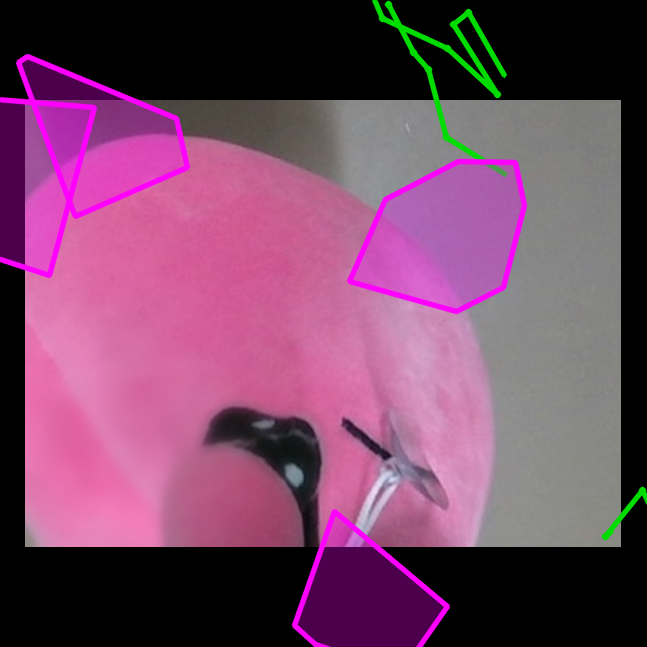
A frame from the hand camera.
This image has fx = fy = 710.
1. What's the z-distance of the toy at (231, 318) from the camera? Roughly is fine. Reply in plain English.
Maybe 0.29 m.
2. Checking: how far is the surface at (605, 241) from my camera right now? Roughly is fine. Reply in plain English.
0.49 m or so.
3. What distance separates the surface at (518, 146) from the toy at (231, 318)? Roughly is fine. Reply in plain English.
approx 0.27 m
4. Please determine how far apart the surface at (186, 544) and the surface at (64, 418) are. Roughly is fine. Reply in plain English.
0.19 m or so.
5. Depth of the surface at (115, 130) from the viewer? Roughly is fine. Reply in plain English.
Somewhere near 0.44 m.
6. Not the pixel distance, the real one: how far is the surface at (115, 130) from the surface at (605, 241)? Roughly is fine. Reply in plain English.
I'd say 0.34 m.
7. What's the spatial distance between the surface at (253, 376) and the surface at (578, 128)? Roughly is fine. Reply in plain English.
I'd say 0.31 m.
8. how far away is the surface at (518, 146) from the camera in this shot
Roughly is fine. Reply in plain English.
About 0.46 m.
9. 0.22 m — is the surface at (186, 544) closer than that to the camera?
Yes.
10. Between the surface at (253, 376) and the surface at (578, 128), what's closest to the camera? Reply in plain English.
That would be the surface at (253, 376).
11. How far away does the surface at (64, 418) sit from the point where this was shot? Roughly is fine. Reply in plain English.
About 0.28 m.
